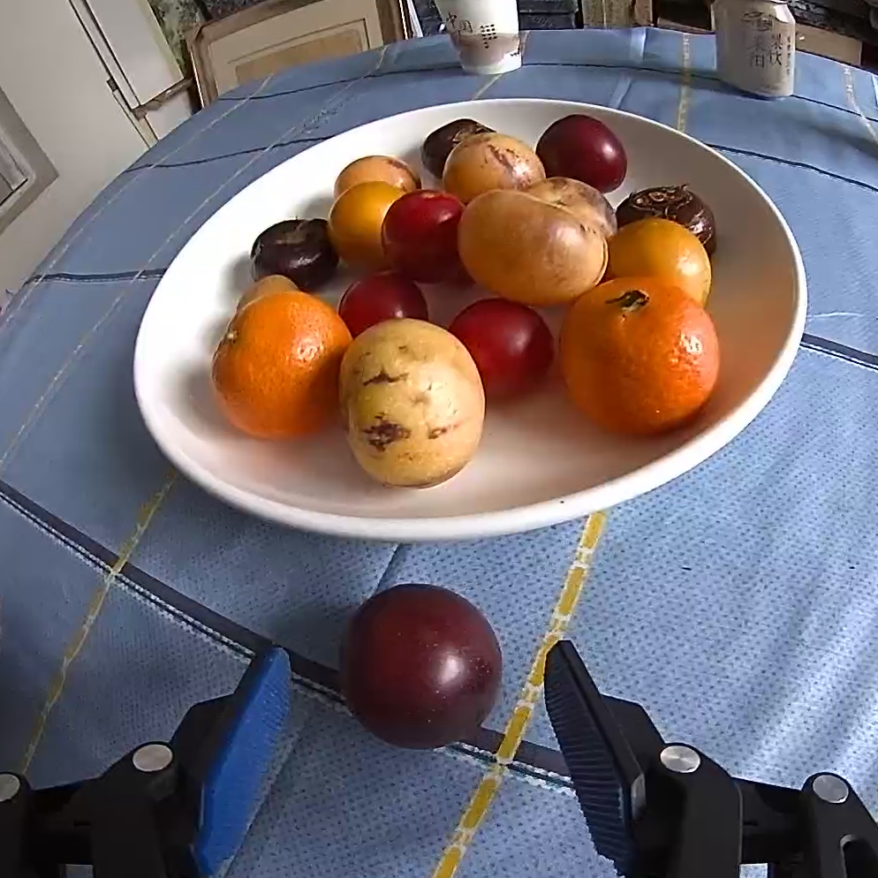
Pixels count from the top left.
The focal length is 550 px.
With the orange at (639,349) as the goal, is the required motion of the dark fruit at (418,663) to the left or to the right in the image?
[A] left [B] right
[B]
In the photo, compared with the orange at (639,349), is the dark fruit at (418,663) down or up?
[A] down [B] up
[A]
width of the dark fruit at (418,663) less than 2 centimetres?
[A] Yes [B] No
[B]
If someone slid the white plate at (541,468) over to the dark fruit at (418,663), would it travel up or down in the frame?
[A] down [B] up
[A]
